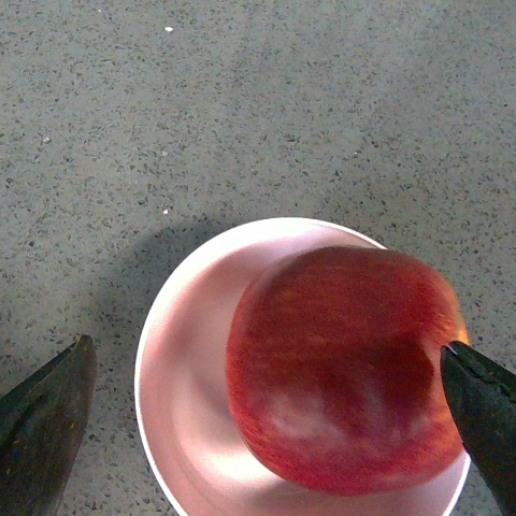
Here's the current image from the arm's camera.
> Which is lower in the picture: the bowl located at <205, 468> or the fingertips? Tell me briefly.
The bowl located at <205, 468> is lower in the picture.
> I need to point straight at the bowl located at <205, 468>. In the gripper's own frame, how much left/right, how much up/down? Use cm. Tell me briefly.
It's 1.6 cm left and 7.7 cm down.
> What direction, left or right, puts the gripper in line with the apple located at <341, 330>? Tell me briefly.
From what I can see, right.
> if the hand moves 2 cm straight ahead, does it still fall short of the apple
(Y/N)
N.
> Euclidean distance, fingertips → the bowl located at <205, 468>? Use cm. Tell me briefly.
Around 8.2 cm, I'd say.
